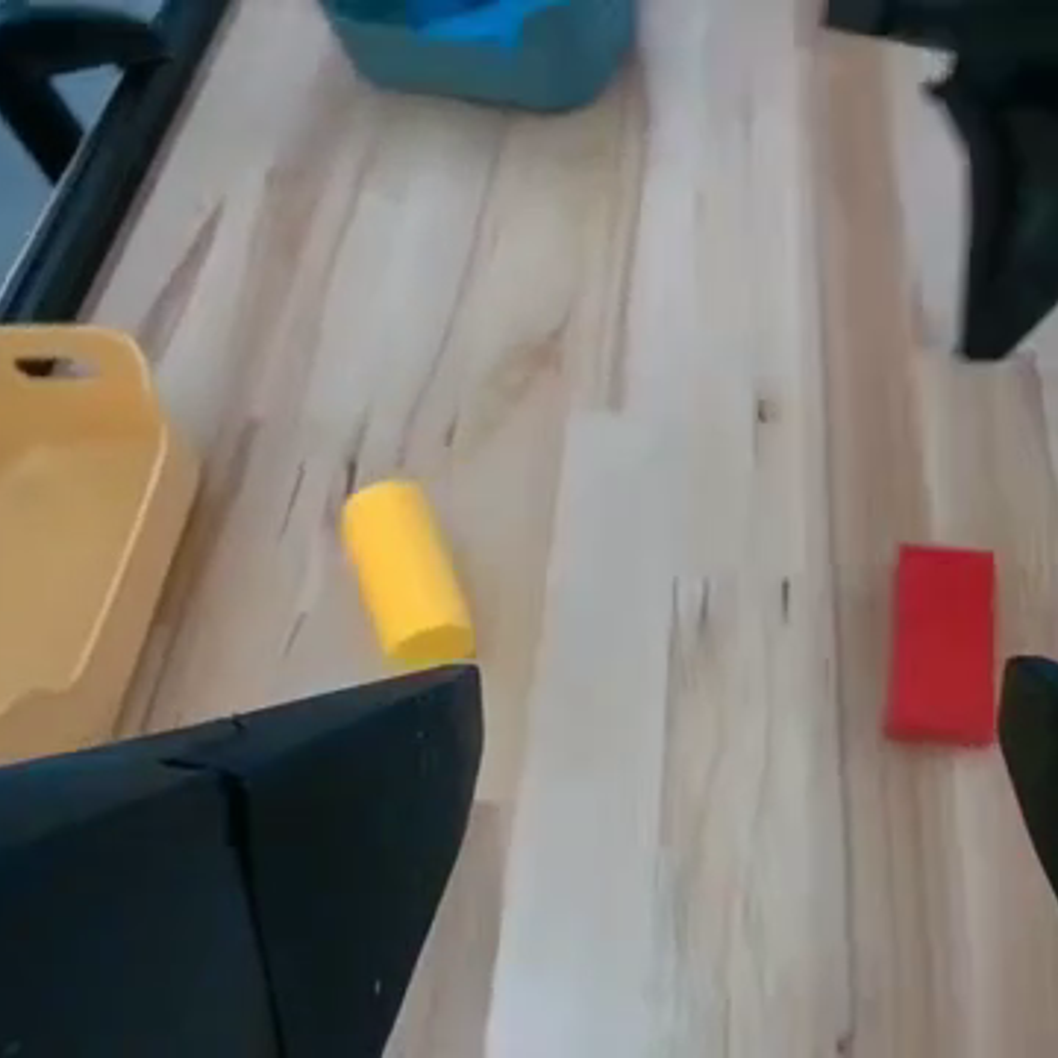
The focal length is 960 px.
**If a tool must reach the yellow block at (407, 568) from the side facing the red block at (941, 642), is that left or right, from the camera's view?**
right

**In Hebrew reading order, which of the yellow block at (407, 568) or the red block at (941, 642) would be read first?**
the red block

